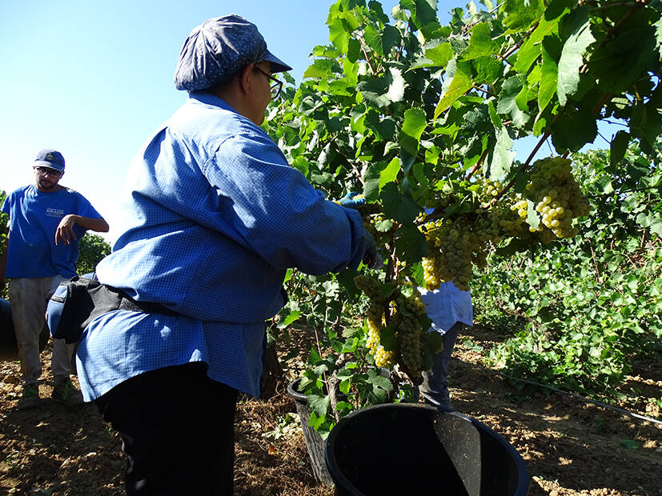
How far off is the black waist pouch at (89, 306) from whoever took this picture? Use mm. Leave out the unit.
1248

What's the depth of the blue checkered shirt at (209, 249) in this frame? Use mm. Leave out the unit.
1146

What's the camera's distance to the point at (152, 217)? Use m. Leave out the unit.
1.167

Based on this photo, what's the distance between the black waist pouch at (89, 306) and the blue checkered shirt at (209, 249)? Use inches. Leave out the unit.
14.1

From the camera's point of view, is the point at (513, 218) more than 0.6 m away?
Yes

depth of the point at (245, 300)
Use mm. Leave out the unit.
1208

